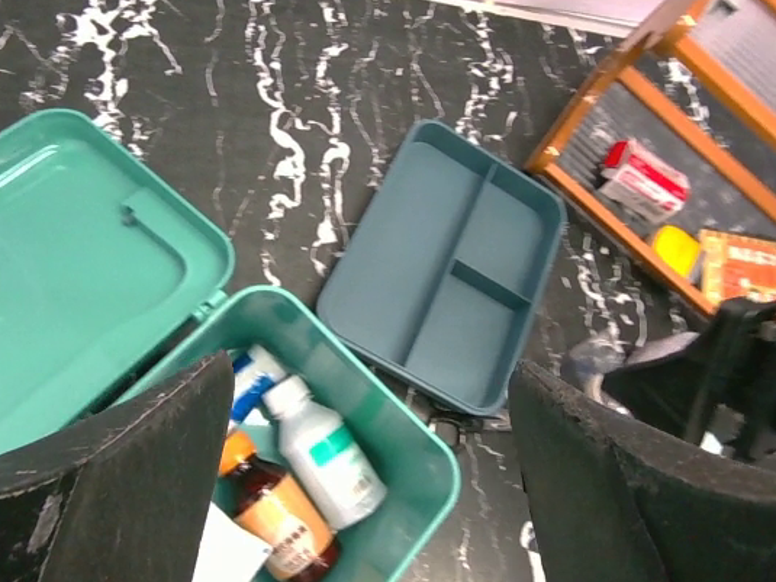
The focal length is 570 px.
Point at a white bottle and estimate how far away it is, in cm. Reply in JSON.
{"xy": [334, 472], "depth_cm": 35.5}
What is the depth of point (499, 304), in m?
0.48
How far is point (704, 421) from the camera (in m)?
0.31
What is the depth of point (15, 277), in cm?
30.5
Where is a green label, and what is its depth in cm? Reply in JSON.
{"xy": [337, 443], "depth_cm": 36.0}
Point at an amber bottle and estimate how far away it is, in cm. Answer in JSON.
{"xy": [273, 510], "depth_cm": 33.9}
